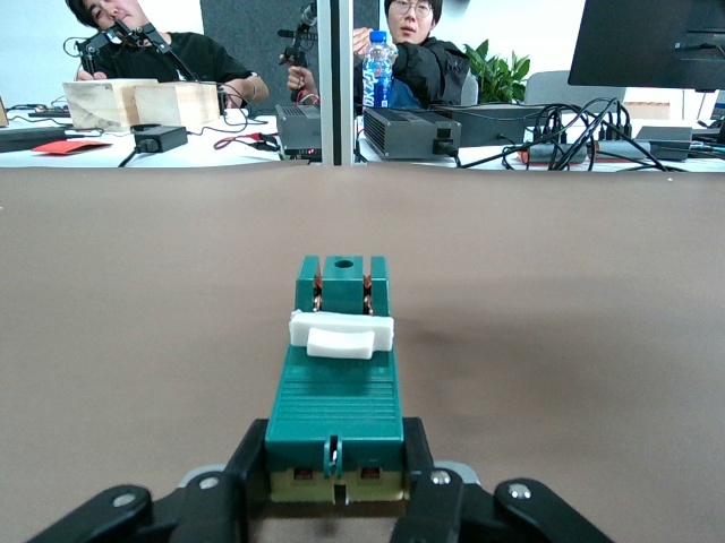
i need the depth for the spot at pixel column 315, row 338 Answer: Depth: 15.5 cm.
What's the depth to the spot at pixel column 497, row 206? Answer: 44.8 cm.
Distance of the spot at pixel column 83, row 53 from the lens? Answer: Roughly 119.5 cm.
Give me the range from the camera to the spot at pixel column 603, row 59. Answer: 79.4 cm from the camera.
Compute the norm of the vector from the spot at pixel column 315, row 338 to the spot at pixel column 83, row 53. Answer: About 143.5 cm, straight-line.
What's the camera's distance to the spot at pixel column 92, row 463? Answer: That's 15.8 cm.
